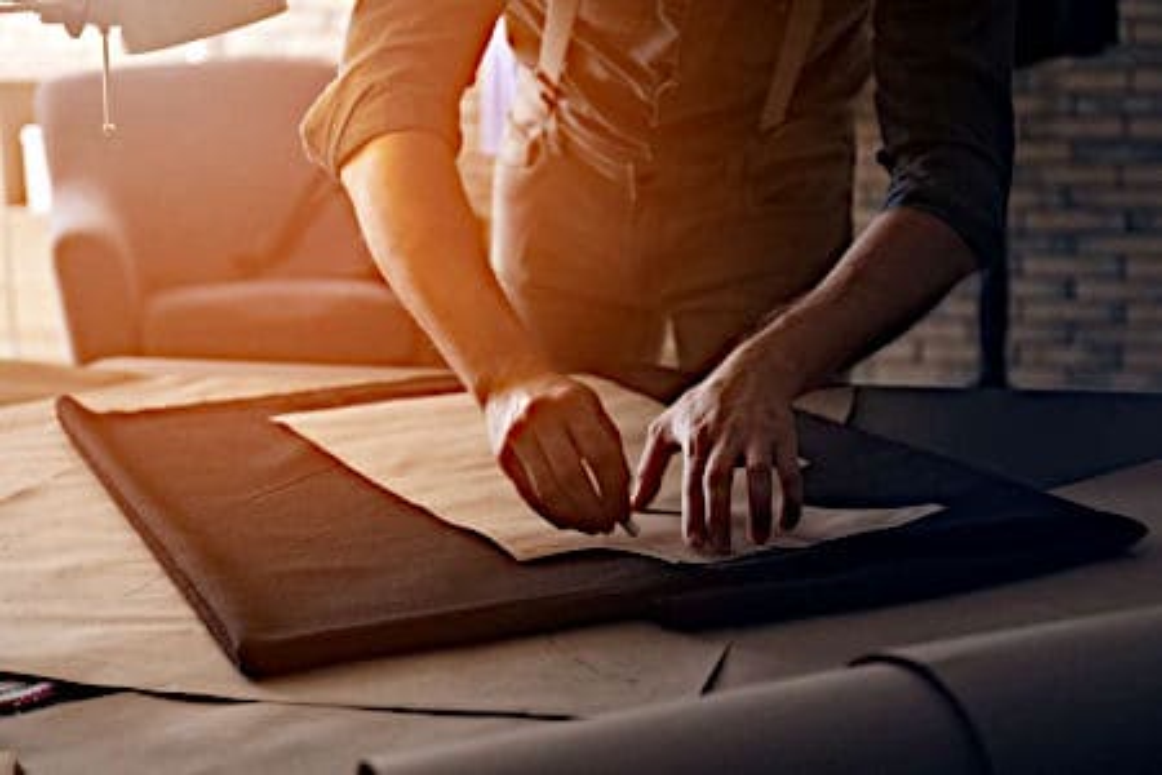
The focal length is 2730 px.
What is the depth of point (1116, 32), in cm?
523.3
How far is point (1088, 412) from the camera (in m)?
2.724
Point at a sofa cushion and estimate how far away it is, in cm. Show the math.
Position in the image: (285, 324)
Opposite edges: (143, 319), (417, 326)
Apparent span = √((417 − 143)² + (326 − 319)²) = 274 px
True span ≈ 49.0 cm
Distance from the camera = focal length × true span ÷ apparent span = 2730 × 49.0 ÷ 274 = 488.2 cm
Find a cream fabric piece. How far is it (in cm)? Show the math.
Position in the image: (499, 512)
Opposite edges: (277, 419), (938, 507)
Apparent span = √((938 − 277)² + (507 − 419)²) = 667 px
True span ≈ 62.1 cm
Distance from the camera = focal length × true span ÷ apparent span = 2730 × 62.1 ÷ 667 = 254.2 cm
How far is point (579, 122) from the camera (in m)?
3.102
